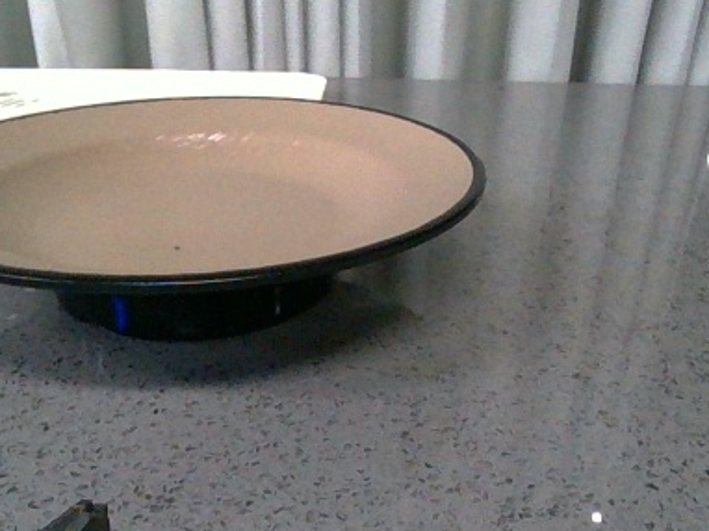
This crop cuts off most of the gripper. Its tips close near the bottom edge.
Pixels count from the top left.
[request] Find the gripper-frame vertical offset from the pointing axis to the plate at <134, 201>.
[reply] 3.3 centimetres down
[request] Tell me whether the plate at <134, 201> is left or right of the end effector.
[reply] Left
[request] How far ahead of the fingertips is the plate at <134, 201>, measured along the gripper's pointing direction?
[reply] ~24.2 centimetres
